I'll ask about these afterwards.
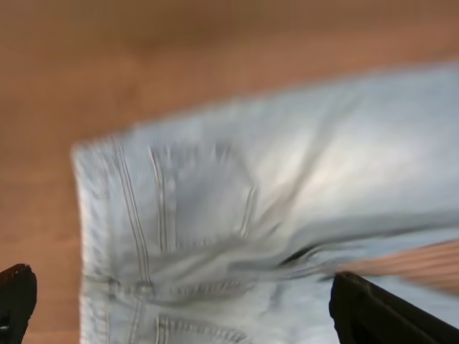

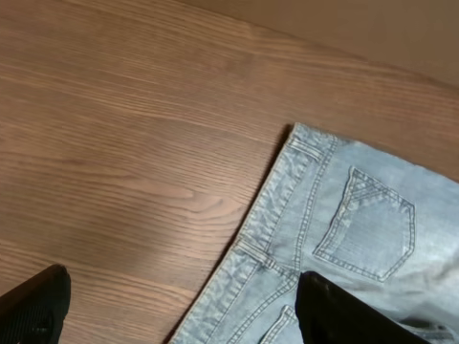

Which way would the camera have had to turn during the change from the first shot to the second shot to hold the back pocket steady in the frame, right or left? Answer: Right.
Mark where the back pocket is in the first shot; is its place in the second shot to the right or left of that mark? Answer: Right.
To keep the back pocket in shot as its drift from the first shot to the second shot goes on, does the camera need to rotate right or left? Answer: Right.
